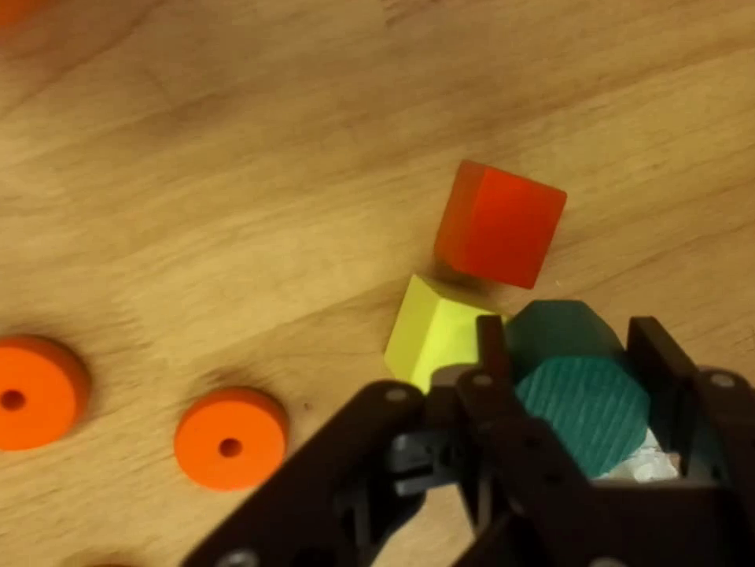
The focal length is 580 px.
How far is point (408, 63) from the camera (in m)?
0.19
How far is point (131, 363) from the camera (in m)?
0.19
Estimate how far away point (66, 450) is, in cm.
19.5
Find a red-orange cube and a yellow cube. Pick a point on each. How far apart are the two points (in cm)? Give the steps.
Red-orange cube: at (502, 211), depth ≈ 17.3 cm
Yellow cube: at (432, 341), depth ≈ 18.5 cm
Difference in the image plane ≈ 4.6 cm
Depth difference = 18.5 − 17.3 = 1.2 cm
Distance = √(difference in the image plane² + depth difference²) = √(4.6² + 1.2²) = 4.8 cm
